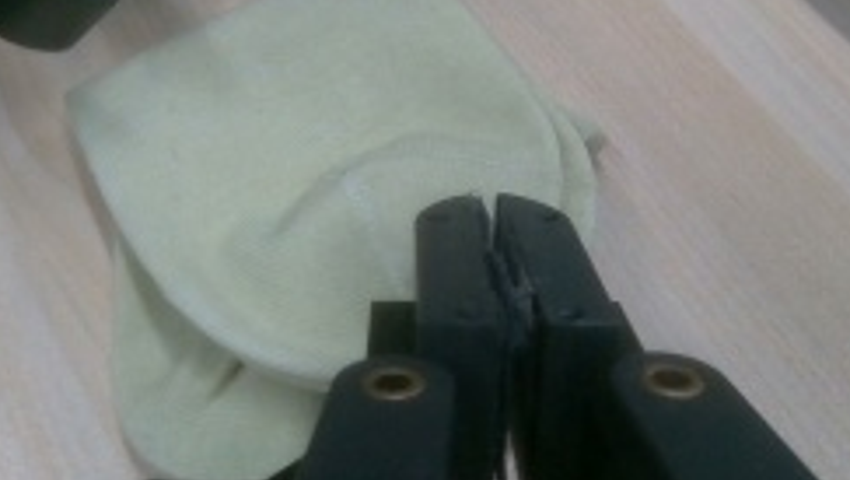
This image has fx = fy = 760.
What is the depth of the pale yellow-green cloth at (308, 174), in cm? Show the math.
Actual size: about 8.8 cm
Opposite edges: (117, 327), (484, 35)
Size in pixels = sqrt((484 - 117)^2 + (327 - 35)^2) = 469 px
Depth = focal length * actual size / size in pixels = 760 * 8.8 / 469 = 14.3 cm
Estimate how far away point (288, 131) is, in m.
0.142
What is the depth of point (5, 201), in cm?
15.6
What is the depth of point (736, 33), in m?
0.173
